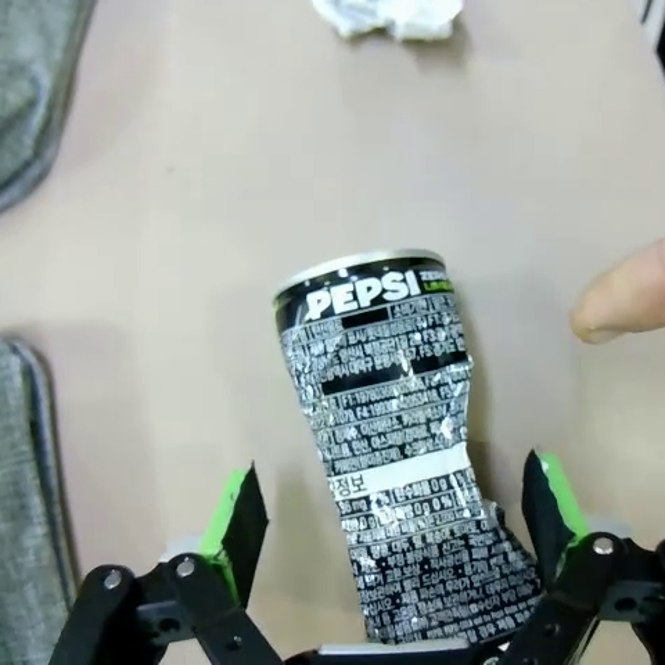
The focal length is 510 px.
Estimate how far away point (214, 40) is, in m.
0.200
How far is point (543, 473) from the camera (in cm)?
12.0
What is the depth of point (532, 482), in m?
0.125
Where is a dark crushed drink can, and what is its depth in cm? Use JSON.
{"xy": [377, 359], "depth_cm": 11.9}
